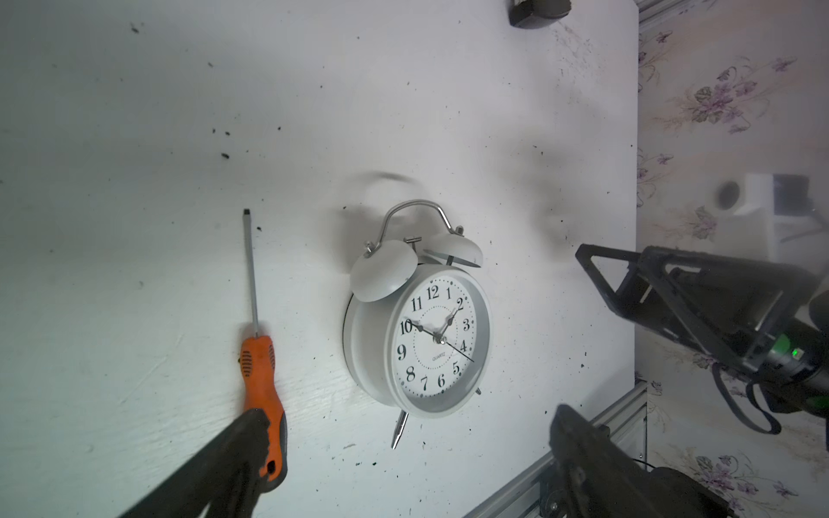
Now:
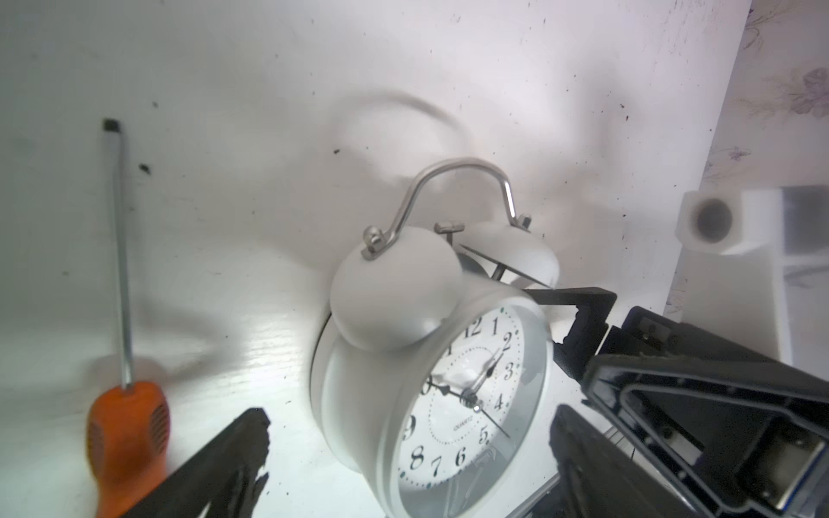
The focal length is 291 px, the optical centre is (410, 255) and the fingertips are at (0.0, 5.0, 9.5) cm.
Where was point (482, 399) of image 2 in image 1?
[447, 339]
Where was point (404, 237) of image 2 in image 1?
[384, 244]
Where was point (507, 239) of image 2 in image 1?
[447, 241]
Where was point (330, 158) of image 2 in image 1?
[342, 211]
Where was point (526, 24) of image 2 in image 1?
[447, 116]
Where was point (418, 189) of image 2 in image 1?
[388, 219]
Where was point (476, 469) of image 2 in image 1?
[454, 388]
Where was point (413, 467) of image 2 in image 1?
[409, 379]
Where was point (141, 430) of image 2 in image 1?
[266, 353]
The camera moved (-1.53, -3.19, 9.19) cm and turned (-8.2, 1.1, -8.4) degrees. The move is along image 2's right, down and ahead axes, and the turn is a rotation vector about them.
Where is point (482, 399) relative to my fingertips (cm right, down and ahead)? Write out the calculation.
Same point in image 1: (447, 339)
Lens distortion: small
Without the rotation = (447, 339) rotated by (8.2, -1.1, 8.4) degrees = (431, 299)
Parallax in y = 299 − 399 = -100 px
Pixels from centre = 299 − 255 = 44 px
Depth = (focal length × move down − pixels from centre × move ahead) ÷ parallax = (291 × (-3.19) − 44 × 9.19) ÷ (-100) = (-928.29 − 404.36) ÷ (-100) = -1332.65 ÷ (-100) = 13.3 cm
Right of the camera ≈ 3.3 cm
Down from the camera ≈ 6.2 cm
Offset = (right, down, depth) − fingertips = (3.3, 6.2, 13.3) − (0.0, 5.0, 9.5) = (3.3, 1.2, 3.8) cm
If I closed now, would that point be between the fingertips? no
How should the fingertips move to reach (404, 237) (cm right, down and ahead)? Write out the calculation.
Same point in image 1: (384, 244)
Lens distortion: small
Without the rotation = (384, 244) rotated by (8.2, -1.1, 8.4) degrees = (383, 198)
Parallax in y = 198 − 237 = -39 px
Pixels from centre = 198 − 255 = -57 px
Depth = (focal length × move down − pixels from centre × move ahead) ÷ parallax = (291 × (-3.19) − (-57) × 9.19) ÷ (-39) = (-928.29 − (-523.83)) ÷ (-39) = -404.46 ÷ (-39) = 10.4 cm
Right of the camera = (x − centre x) × depth ÷ focal length = (404 − 410) × 10.4 ÷ 291 = -0.2 cm
Down from the camera = (y − centre y) × depth ÷ focal length = (237 − 255) × 10.4 ÷ 291 = -0.6 cm
Offset = (right, down, depth) − fingertips = (-0.2, -0.6, 10.4) − (0.0, 5.0, 9.5) = (-0.2, -5.6, 0.9) cm
If I closed now, would that point be between the fingertips? no
